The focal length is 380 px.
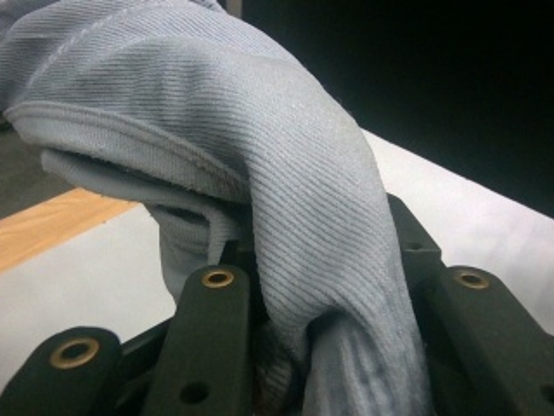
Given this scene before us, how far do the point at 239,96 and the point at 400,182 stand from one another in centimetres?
46.2

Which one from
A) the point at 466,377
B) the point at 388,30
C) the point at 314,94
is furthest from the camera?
the point at 388,30

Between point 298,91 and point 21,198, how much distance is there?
4.993ft

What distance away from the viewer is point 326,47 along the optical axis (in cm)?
118.5

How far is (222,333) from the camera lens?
2.36 inches

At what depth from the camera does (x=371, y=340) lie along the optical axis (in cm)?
6.5

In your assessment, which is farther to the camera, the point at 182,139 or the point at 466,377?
the point at 182,139

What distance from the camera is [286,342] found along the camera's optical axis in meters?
0.074

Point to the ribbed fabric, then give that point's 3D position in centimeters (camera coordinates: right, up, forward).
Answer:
(267, 174), at (-0.2, 0.6, 7.0)

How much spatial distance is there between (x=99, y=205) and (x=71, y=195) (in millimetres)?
41

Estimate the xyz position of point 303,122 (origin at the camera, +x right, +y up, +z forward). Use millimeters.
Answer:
(6, 17, 77)

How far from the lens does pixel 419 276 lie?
7.7cm

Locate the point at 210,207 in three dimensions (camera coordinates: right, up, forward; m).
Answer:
(-0.017, 0.000, 0.098)

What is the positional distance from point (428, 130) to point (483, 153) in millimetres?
159

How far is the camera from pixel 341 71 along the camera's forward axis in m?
1.177

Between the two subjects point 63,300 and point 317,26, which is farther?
point 317,26

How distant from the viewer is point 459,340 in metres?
0.060

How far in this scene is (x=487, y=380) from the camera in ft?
0.168
